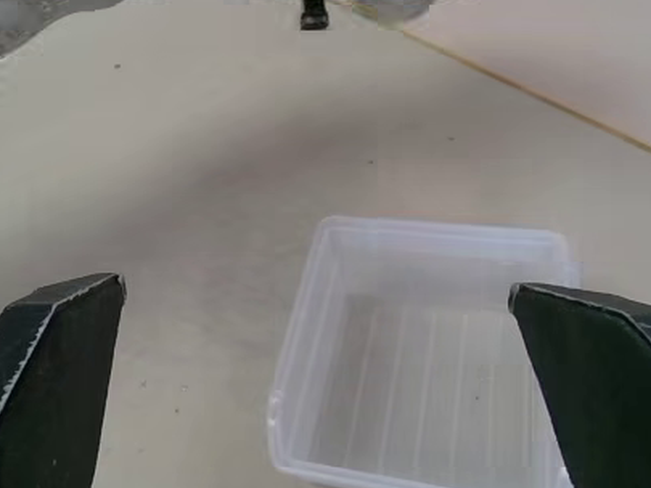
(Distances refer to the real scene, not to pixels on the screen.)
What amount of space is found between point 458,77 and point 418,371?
0.662 feet

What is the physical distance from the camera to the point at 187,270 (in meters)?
0.325

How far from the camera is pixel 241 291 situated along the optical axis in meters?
0.314

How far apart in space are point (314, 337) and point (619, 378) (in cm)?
20.6

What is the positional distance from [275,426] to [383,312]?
0.247ft

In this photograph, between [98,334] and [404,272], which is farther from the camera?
[404,272]

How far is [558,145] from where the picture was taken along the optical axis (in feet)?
1.159

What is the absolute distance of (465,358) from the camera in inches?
10.97

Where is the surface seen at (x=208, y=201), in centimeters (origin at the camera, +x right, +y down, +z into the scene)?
(-6.6, -2.4, 35.4)

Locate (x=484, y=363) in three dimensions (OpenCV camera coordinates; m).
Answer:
(0.067, 0.051, 0.276)

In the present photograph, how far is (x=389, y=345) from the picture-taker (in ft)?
0.937

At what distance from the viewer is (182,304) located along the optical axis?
31.2 cm

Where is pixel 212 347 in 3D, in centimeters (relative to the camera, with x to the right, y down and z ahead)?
(-5.3, 4.9, 29.4)

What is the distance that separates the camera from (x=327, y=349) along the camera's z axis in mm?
284

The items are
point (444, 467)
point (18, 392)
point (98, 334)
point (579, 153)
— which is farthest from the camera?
point (579, 153)

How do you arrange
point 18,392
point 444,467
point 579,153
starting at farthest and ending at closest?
point 579,153
point 444,467
point 18,392

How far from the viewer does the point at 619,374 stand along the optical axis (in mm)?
79

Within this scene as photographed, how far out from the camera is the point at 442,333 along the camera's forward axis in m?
0.287

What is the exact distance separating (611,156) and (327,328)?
17.9 centimetres

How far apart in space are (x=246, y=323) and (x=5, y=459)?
24.3cm

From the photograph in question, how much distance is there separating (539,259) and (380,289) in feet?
0.235

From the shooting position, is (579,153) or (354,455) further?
(579,153)

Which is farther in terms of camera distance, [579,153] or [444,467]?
[579,153]
